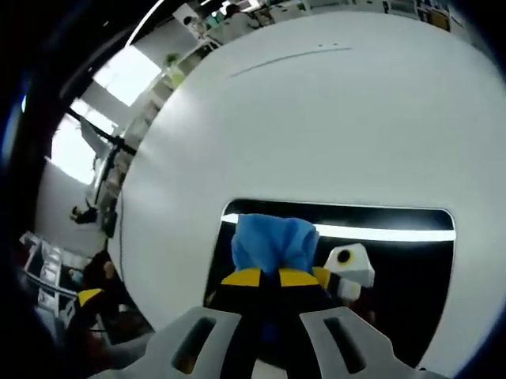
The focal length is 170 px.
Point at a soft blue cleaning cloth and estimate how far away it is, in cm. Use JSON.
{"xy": [267, 242], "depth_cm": 10.9}
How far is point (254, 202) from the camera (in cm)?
16.5
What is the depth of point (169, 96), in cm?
341.3
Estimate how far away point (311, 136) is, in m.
0.169
